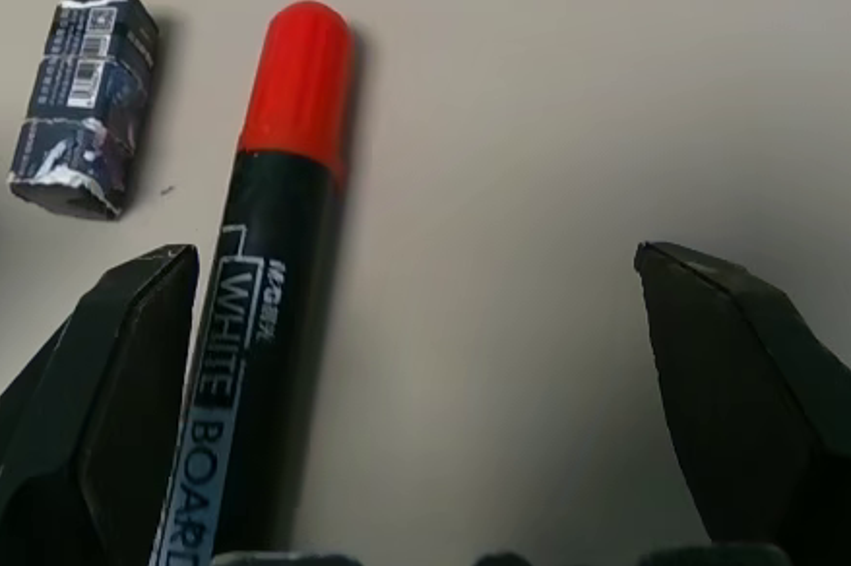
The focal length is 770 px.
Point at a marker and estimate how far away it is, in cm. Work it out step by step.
Location: (225, 485)
Endpoints: (196, 342), (297, 363)
Apparent size = √((297 − 196)² + (363 − 342)²) = 103 px
True size ≈ 1.5 cm
Distance from the camera = focal length × true size / apparent size = 770 × 1.5 / 103 = 11.2 cm
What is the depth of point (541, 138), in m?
0.134
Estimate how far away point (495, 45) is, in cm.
14.2
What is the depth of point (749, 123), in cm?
13.0
